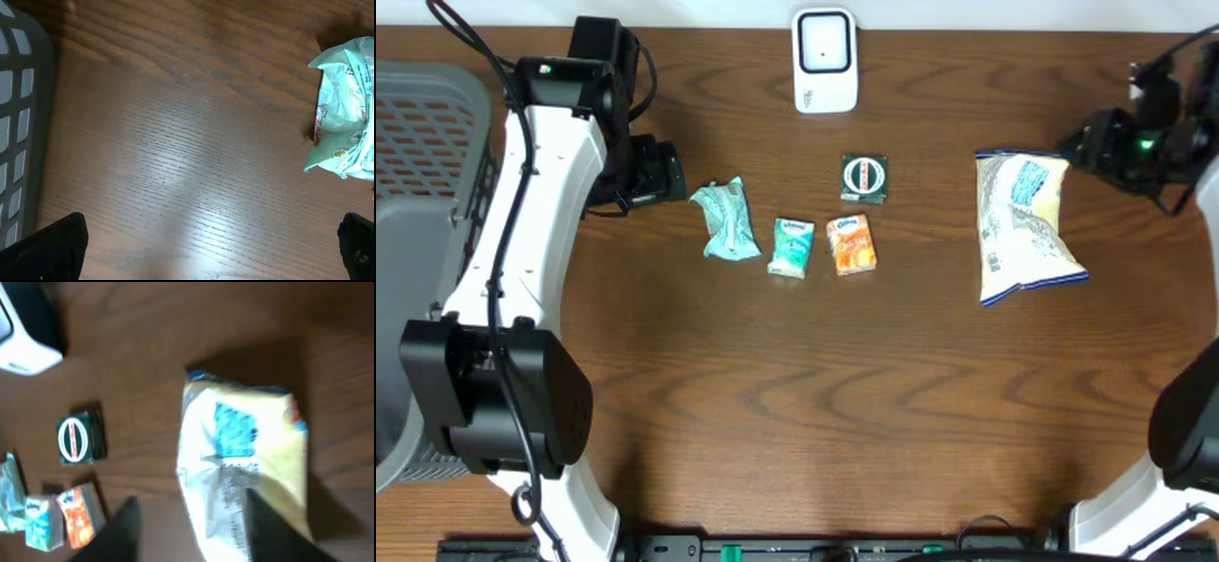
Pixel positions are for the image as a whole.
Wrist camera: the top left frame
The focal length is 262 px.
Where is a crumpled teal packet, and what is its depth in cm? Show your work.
Position in the image: (358, 103)
Opposite edges: (345, 178), (358, 38)
Size in pixels = sqrt((358 - 345)^2 + (178 - 38)^2) = 141 px
Real size ≈ 11.3 cm
Distance = focal length * real size / size in pixels = 262 * 11.3 / 141 = 21.0 cm
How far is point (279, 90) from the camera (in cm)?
23.1
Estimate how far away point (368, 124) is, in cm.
19.1
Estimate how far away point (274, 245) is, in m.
0.279
